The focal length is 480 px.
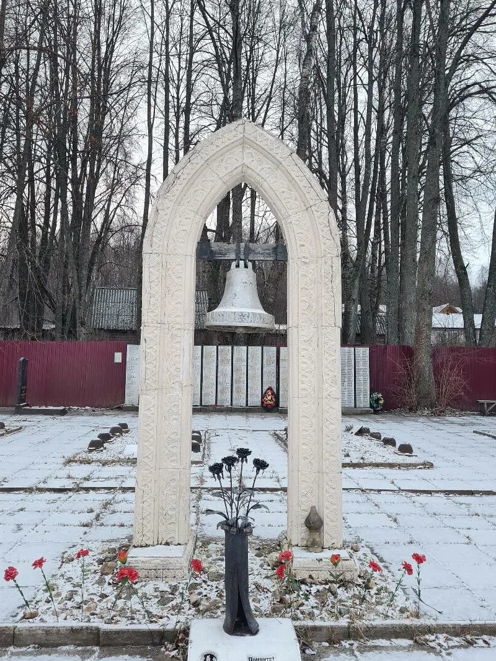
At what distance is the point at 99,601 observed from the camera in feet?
9.83

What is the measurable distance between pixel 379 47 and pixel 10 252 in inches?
534

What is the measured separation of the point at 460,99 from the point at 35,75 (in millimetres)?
11478

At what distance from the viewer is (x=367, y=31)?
15.8 m

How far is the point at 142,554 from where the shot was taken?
336 cm

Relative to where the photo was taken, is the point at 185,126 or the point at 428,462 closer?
the point at 428,462

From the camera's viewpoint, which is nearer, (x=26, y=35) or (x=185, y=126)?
(x=26, y=35)

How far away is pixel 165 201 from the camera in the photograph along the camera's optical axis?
3.54m

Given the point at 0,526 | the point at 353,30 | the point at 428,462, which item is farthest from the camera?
the point at 353,30

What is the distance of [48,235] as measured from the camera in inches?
624

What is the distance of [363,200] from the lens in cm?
1556

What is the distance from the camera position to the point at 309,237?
11.8 feet

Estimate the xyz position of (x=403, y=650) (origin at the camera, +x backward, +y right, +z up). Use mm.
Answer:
(-2642, 846, -1734)

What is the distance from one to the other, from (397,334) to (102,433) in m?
10.9

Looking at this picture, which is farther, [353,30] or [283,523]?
[353,30]

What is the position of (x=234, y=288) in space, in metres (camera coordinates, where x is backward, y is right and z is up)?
(-3.85, -0.11, 0.34)

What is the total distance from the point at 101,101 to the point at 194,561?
31.1 ft

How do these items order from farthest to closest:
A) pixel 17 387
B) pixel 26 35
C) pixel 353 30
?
pixel 353 30 > pixel 17 387 > pixel 26 35

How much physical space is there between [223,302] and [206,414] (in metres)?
9.05

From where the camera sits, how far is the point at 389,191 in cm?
1764

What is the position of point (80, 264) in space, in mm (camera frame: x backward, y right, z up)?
(-14918, -5264, 2088)

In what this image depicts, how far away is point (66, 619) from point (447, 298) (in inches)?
1869

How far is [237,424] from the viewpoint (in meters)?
10.7
